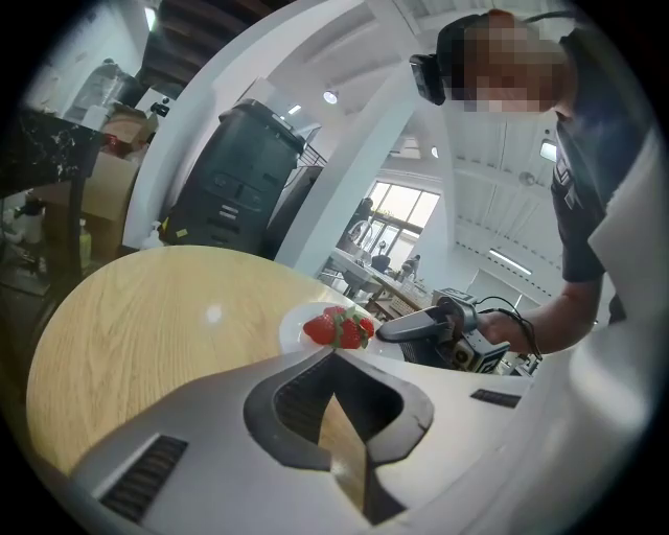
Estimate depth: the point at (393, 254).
Roughly 541.3 cm from the viewpoint.
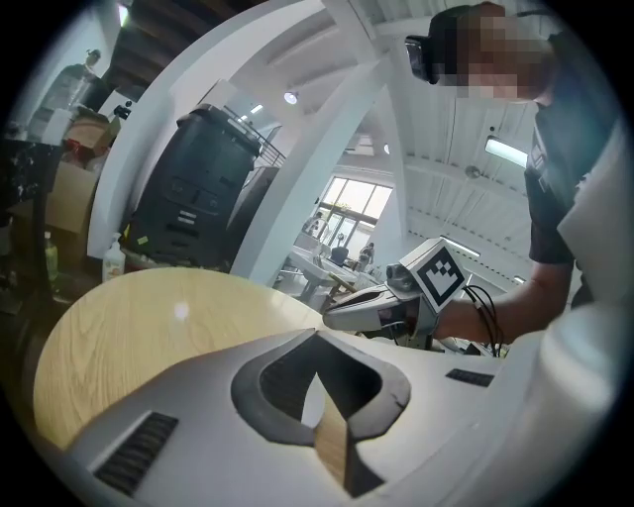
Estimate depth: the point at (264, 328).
Roughly 27.4 cm from the viewpoint.
